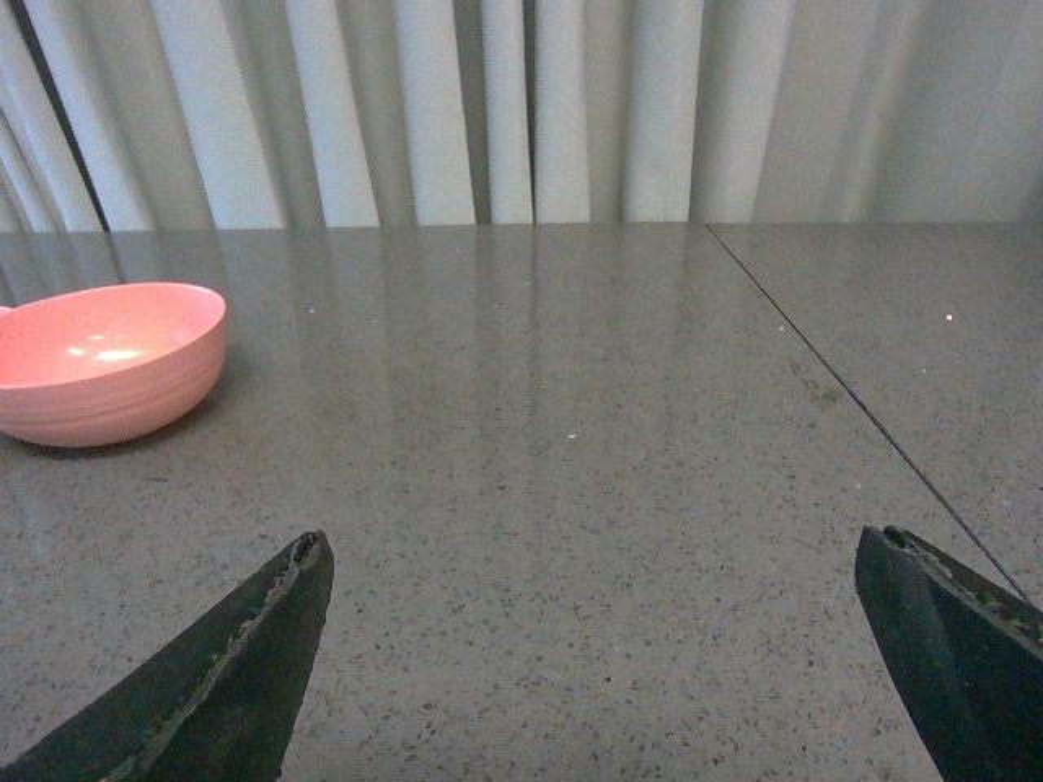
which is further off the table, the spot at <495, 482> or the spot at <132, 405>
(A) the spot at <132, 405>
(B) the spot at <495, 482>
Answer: A
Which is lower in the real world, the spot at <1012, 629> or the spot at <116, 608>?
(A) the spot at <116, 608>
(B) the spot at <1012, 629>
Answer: A
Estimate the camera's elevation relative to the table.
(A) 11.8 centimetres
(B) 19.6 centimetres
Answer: B
